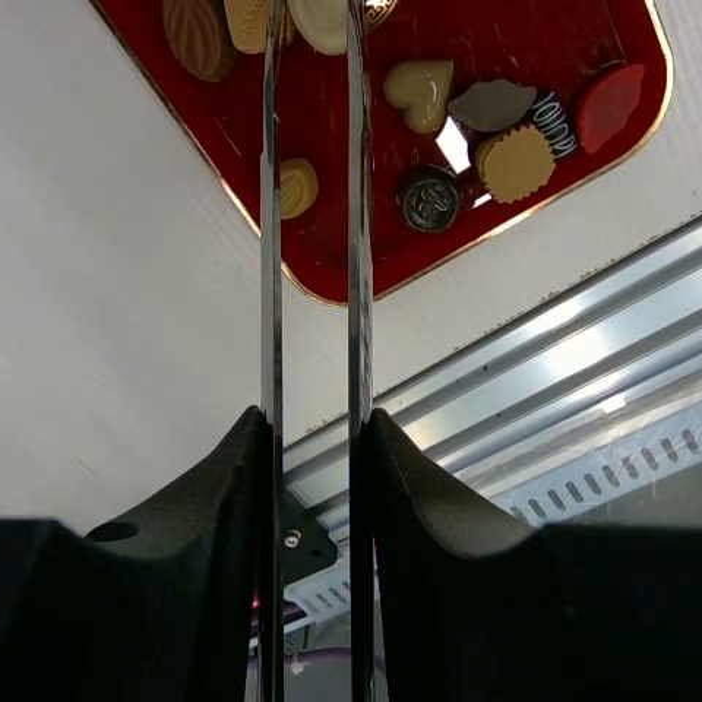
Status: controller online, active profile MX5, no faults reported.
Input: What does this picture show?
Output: A gripper's two thin fingers reach over a red, gold-rimmed tray of small chocolate-like pieces on a pale surface, with a metal rail nearby.
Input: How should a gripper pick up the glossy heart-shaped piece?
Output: Gently, by its sides
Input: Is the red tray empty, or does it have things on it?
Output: It has things on it
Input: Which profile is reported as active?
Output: MX5
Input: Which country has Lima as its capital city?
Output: Peru
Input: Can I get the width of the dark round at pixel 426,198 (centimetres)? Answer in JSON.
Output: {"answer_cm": 2.6}
